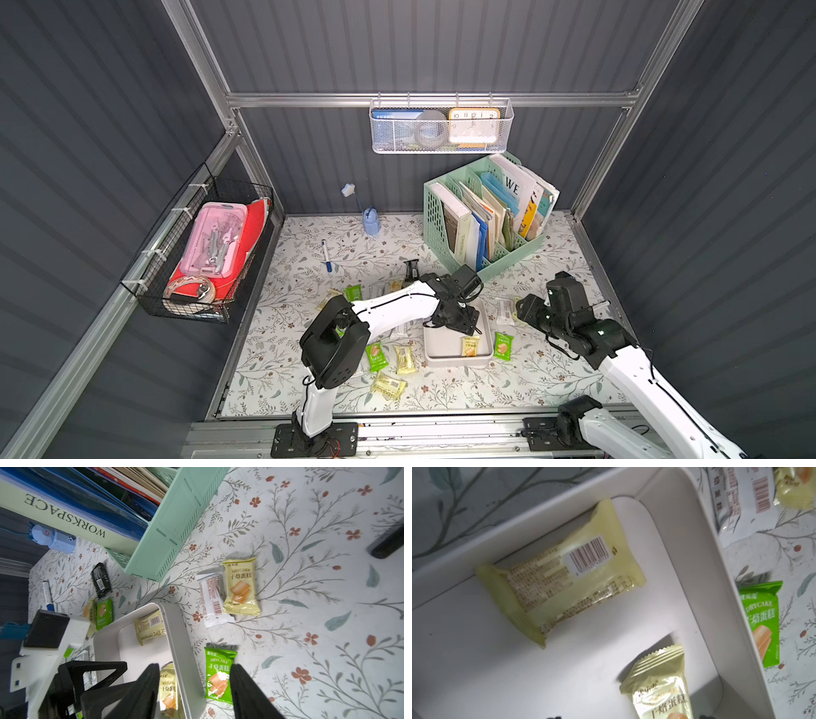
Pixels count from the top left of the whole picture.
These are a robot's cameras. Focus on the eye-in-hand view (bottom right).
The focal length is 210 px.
**What's the distance from my viewpoint to the face-up cookie @ (662, 707)?**
Approximately 14.0 centimetres

**Distance from camera: which is greater, pixel (493, 576) or pixel (596, 467)?**
Pixel (596, 467)

**From this vantage point, how far off is the barcode-up cookie @ (561, 573)?**
Approximately 11.9 centimetres

**I want to know how far the face-up cookie @ (662, 707) is from the barcode-up cookie @ (561, 573).**
Approximately 11.1 centimetres

**Say how far pixel (456, 467) is from pixel (770, 472).**
Approximately 19.8 centimetres

**Please report the distance between the lens and pixel (653, 491).**
Approximately 12.0 centimetres

